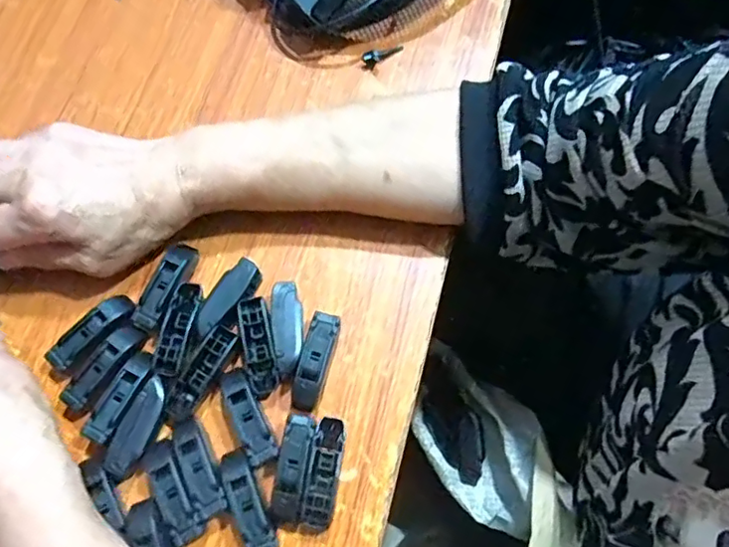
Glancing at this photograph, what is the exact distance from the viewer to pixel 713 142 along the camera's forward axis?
0.228 meters

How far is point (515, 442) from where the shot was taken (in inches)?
16.53

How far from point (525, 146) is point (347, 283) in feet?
0.427

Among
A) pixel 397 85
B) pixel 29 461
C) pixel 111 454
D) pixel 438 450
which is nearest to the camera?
pixel 29 461

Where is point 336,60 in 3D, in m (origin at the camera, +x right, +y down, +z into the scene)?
(-0.020, -0.152, 0.405)

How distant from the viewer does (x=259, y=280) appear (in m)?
0.350

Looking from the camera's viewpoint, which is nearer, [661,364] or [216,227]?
[661,364]

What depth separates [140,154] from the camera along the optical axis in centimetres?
33.3

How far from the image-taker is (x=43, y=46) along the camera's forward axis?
1.381ft

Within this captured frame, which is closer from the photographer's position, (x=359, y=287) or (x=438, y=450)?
(x=359, y=287)

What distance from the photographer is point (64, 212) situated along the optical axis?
0.302m

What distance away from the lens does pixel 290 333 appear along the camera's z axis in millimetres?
330

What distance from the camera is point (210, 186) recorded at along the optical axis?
327mm

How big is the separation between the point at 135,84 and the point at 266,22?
105 mm

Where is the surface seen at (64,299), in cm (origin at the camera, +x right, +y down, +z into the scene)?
(-18.9, 1.7, 35.3)

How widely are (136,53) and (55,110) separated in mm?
72

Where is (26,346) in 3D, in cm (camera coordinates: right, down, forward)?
(-20.7, 4.5, 34.4)

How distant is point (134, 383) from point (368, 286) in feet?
0.481

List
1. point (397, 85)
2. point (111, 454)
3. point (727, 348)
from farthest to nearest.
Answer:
point (397, 85)
point (111, 454)
point (727, 348)

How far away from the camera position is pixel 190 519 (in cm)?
29.3

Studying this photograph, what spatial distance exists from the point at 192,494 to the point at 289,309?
0.112 meters

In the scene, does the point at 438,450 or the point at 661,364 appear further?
the point at 438,450

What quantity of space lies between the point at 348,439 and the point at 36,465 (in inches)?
6.11
